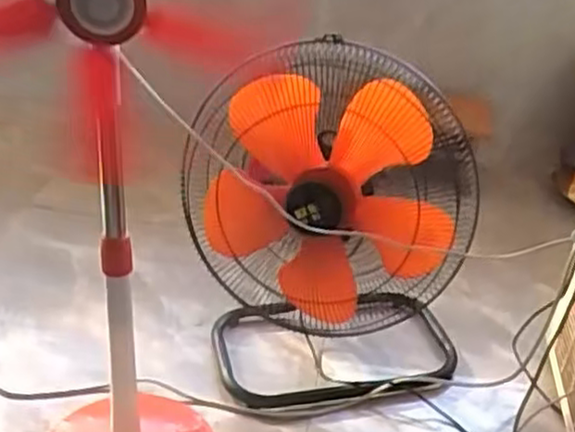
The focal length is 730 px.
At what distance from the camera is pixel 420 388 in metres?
1.268

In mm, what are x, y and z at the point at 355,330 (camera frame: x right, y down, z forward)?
(113, 190, 1207)

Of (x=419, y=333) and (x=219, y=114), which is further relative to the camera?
(x=419, y=333)

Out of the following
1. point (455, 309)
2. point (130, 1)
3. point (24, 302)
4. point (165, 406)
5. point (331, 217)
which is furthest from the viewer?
point (455, 309)

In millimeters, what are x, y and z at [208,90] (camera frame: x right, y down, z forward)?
(-133, -213, 1256)

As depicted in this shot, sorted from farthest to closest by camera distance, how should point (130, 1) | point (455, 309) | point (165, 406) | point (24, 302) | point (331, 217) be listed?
point (455, 309) → point (24, 302) → point (165, 406) → point (331, 217) → point (130, 1)

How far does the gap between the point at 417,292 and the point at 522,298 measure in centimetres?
51.7

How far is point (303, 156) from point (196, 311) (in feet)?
1.396

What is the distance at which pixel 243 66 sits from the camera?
3.815 feet

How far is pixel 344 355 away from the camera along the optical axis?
1407 mm

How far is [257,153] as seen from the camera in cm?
121.7

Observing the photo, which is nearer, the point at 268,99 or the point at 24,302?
the point at 268,99

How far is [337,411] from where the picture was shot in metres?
1.250

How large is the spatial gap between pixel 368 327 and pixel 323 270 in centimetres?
12.4

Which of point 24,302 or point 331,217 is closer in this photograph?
point 331,217

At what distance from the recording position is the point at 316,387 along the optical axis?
128.0 cm

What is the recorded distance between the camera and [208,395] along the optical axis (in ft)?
4.082

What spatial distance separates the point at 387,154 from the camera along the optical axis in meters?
1.106

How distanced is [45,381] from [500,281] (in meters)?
0.936

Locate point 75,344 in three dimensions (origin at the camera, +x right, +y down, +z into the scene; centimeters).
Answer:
(-37.5, 22.8, 131.4)

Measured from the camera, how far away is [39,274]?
1.435 meters

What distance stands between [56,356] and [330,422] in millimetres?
481

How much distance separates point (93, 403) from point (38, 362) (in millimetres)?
119
